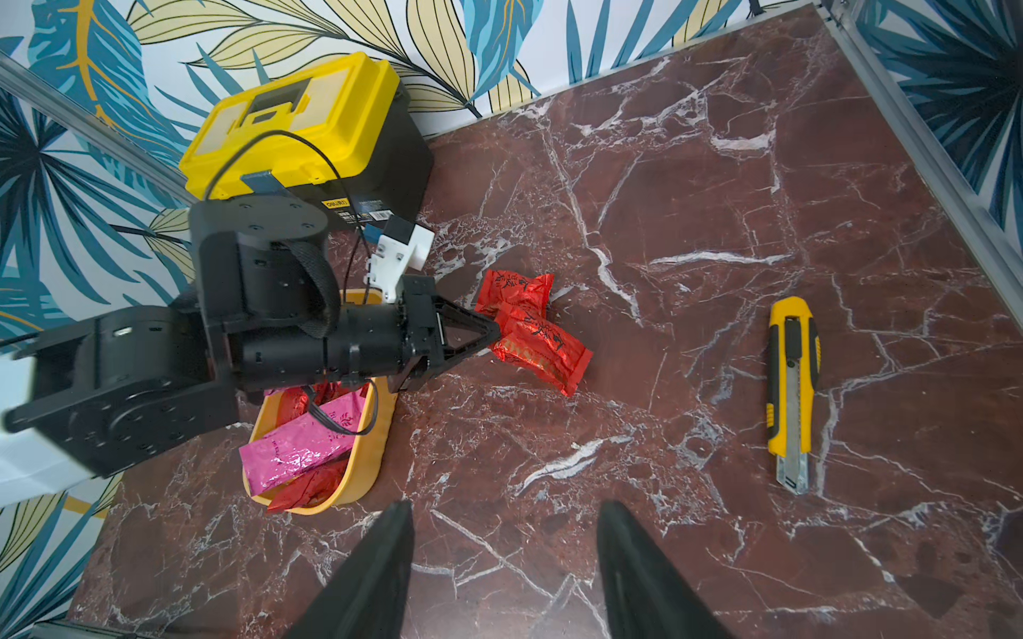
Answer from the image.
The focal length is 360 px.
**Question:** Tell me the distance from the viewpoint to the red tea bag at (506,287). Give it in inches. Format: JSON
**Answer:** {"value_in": 16.9}

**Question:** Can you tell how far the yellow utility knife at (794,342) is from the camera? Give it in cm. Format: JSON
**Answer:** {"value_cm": 31.5}

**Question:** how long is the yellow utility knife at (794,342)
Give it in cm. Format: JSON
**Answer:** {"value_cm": 15.7}

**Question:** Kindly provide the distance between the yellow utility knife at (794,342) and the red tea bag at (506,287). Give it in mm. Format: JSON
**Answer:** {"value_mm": 282}

